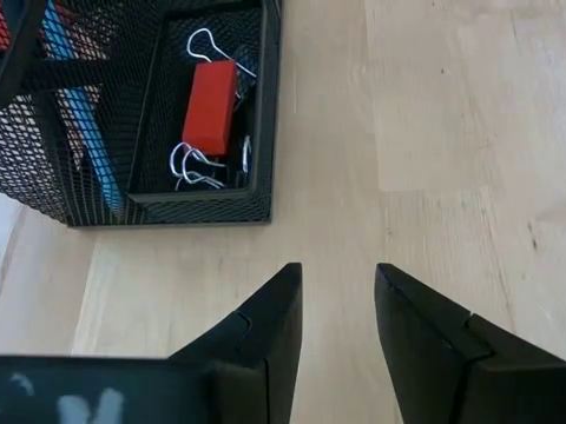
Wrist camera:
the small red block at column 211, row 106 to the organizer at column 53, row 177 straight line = 7.2 centimetres
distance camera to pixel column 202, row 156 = 17.5 centimetres
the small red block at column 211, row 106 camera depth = 17.5 centimetres
